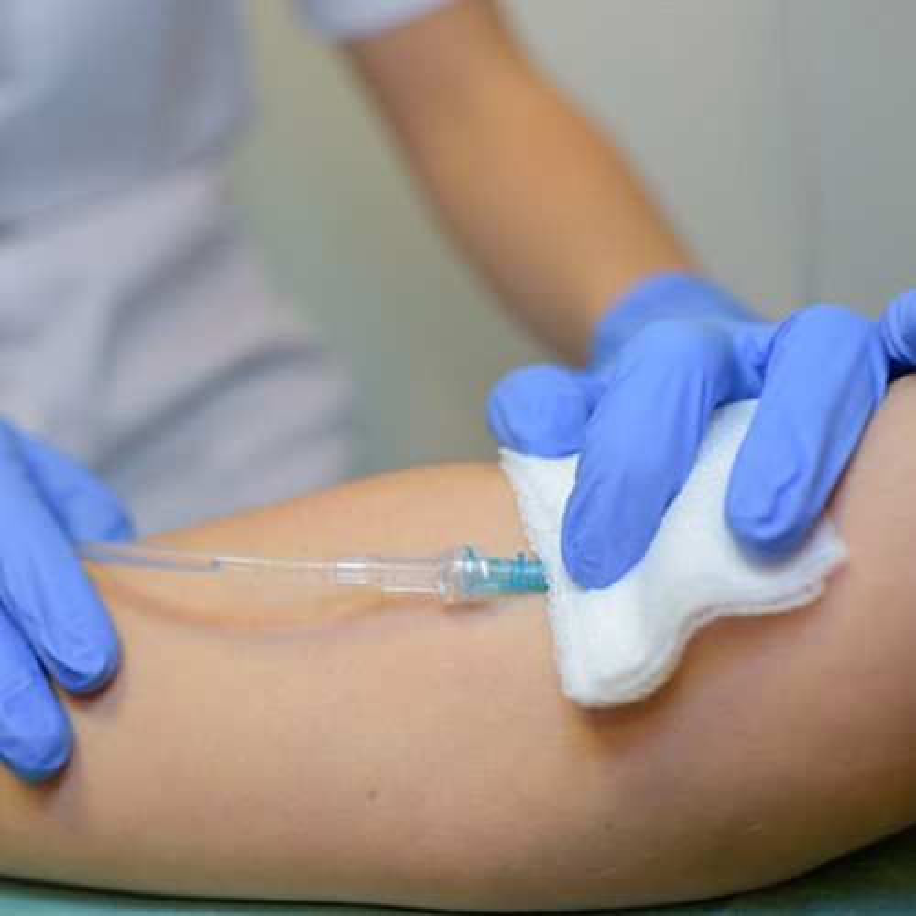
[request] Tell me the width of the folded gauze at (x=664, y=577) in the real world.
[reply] 5.5 cm
